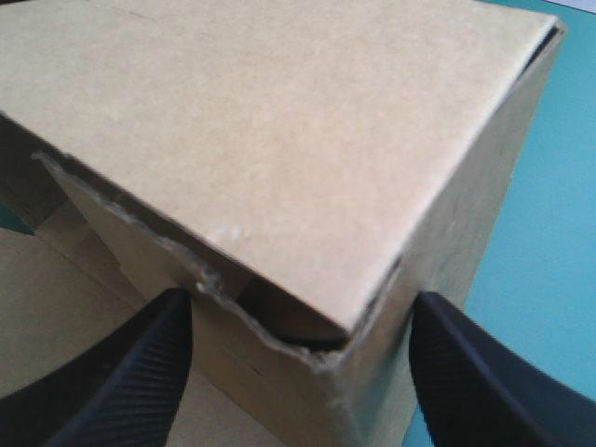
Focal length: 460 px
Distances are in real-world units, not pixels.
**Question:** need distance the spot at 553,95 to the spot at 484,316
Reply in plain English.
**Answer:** The real-world distance between the spot at 553,95 and the spot at 484,316 is approximately 18.5 cm.

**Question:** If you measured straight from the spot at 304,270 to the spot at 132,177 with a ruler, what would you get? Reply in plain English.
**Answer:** The distance of the spot at 304,270 from the spot at 132,177 is about 4.6 cm.

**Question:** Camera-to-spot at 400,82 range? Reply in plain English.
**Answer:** The spot at 400,82 lies at roughly 11.3 cm from the camera.

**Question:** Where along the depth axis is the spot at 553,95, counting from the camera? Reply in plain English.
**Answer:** Looking through the camera, the spot at 553,95 is about 34.1 cm away.

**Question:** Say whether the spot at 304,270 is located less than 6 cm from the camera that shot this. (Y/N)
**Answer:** N

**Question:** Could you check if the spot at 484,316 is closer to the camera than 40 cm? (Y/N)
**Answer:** Y

